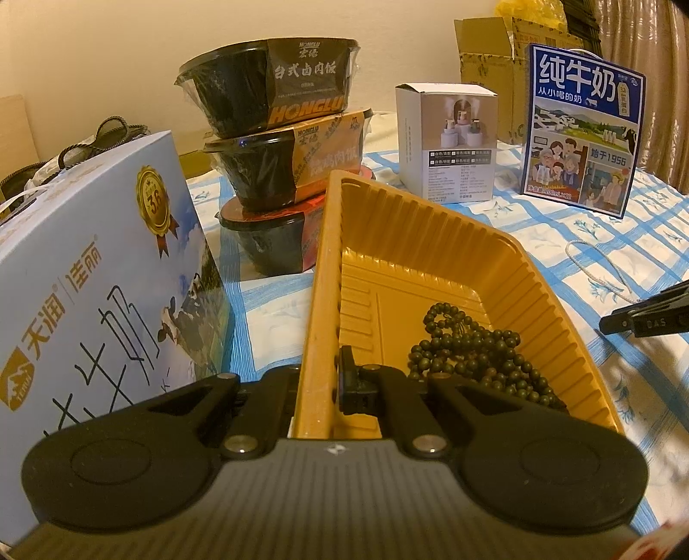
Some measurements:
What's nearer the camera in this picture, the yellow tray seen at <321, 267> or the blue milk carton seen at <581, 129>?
The yellow tray

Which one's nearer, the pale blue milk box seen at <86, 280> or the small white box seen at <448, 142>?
The pale blue milk box

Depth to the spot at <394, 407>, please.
About 78 mm

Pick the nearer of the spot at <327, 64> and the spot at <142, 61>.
The spot at <327, 64>

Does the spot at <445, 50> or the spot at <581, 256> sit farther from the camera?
The spot at <445, 50>

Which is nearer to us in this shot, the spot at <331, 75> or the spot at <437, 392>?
The spot at <437, 392>

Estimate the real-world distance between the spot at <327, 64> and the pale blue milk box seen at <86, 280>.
About 295 mm

